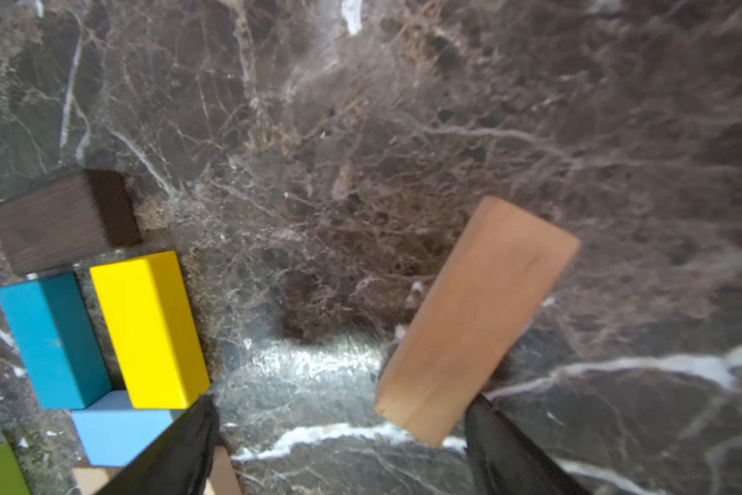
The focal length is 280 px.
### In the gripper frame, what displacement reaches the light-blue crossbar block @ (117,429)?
You'd move 10.2 centimetres to the left, 3.7 centimetres down and 1.7 centimetres forward.

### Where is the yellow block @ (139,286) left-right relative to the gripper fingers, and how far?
Approximately 7.7 centimetres to the left.

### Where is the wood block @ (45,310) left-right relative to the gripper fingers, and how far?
Approximately 13.2 centimetres to the left.

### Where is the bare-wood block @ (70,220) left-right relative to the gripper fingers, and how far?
Approximately 10.8 centimetres to the left.

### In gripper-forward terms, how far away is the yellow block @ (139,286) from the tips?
Still 2.7 centimetres.

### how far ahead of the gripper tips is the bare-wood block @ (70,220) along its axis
4.1 centimetres more.

